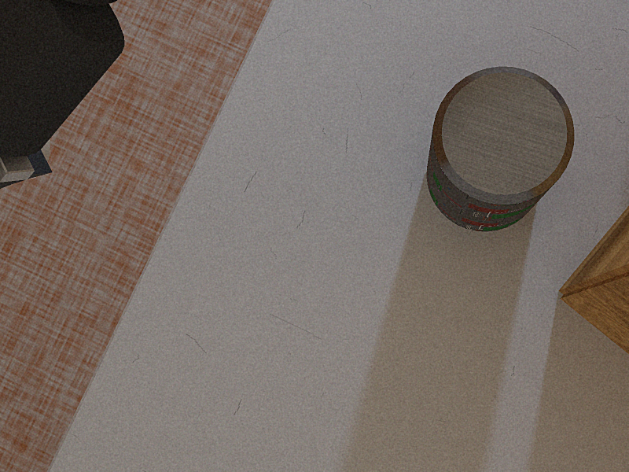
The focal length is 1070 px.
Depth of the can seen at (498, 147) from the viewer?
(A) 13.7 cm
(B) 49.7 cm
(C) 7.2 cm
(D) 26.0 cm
B
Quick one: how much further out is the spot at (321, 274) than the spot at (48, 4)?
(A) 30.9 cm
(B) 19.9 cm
A
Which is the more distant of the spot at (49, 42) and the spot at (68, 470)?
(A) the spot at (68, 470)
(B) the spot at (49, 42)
A
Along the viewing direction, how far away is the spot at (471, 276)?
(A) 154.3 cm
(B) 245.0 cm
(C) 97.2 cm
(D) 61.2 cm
D
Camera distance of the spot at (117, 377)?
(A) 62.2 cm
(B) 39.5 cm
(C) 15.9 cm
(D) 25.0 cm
A
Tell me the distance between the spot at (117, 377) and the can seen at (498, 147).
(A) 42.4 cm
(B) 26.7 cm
B
